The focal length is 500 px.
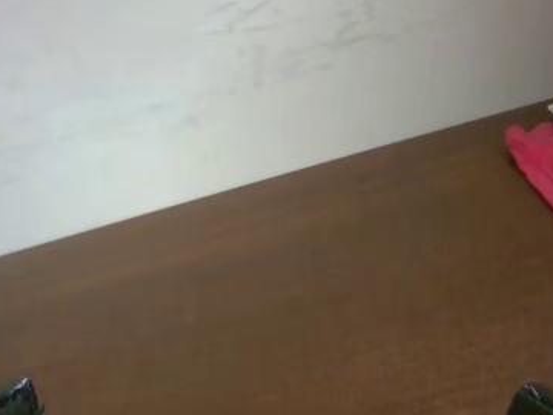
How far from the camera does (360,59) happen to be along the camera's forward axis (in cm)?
57.8

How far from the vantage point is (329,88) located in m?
0.59

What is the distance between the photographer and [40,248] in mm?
642

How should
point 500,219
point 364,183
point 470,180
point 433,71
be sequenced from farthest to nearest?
1. point 433,71
2. point 364,183
3. point 470,180
4. point 500,219

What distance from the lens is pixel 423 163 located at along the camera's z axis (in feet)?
1.80

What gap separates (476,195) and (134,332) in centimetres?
33.1

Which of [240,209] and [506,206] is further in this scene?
[240,209]

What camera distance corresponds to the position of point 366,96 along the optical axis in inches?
23.48

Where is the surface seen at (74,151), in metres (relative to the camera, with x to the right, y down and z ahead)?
(-0.244, -0.068, 0.602)

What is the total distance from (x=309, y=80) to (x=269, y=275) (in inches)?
10.07

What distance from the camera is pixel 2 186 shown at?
0.62m

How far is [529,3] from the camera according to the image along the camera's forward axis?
0.56 m

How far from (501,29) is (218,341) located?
470 mm

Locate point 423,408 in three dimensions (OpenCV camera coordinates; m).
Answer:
(0.084, 0.115, 0.281)

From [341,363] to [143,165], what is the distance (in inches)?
15.25

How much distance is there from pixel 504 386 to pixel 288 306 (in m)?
0.17

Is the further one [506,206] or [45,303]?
[45,303]

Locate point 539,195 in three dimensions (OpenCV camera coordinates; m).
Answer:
(0.229, -0.010, 0.433)

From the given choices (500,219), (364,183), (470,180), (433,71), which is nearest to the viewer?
(500,219)

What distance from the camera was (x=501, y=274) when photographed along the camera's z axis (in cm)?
36.1

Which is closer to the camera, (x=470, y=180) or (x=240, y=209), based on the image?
(x=470, y=180)

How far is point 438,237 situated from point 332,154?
0.23 meters

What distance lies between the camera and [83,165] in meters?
0.61
